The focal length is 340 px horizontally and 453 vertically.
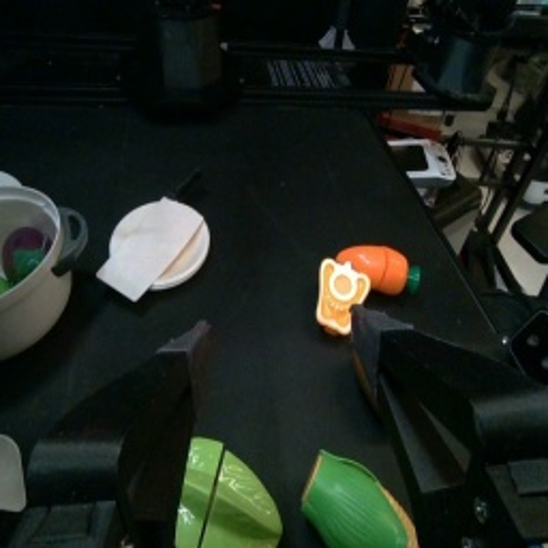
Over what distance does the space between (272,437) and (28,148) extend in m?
0.423

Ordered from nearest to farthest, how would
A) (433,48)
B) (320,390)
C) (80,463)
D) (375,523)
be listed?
(80,463), (375,523), (320,390), (433,48)

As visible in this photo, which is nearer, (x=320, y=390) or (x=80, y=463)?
(x=80, y=463)

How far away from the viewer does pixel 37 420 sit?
251 mm

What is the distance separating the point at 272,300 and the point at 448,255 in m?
0.219

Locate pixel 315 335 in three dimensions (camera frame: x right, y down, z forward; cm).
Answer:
(3.8, 4.2, 31.8)

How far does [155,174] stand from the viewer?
0.428 m

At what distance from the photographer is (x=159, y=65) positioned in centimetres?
51.5

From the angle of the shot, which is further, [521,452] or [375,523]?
[375,523]

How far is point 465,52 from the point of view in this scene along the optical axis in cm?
57.0

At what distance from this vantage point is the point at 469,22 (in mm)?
553

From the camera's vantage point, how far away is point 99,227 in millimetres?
367

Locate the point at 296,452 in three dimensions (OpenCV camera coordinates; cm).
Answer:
(1.6, 10.2, 25.7)

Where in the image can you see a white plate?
(129,230)

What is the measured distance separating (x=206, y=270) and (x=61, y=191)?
0.657 feet

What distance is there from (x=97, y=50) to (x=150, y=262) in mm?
439

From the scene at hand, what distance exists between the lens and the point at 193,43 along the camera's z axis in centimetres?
50.3

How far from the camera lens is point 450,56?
58.2 cm
